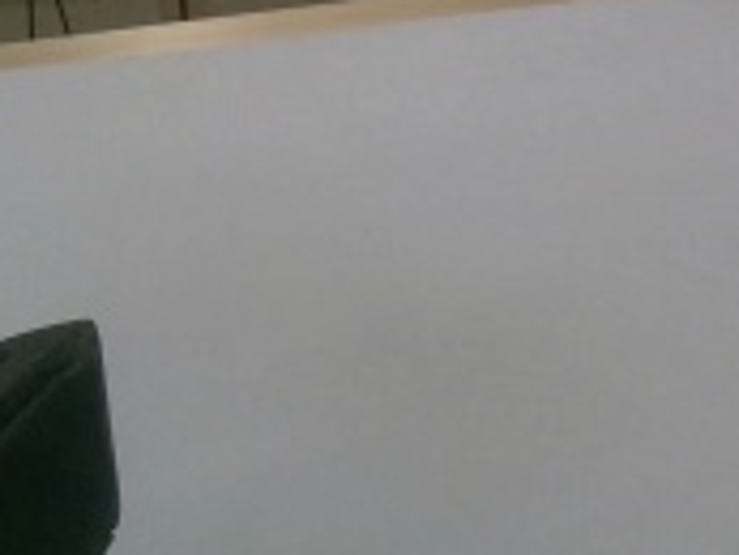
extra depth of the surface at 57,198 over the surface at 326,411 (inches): 3
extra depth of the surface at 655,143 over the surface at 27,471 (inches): 10
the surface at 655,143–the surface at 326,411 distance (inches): 7
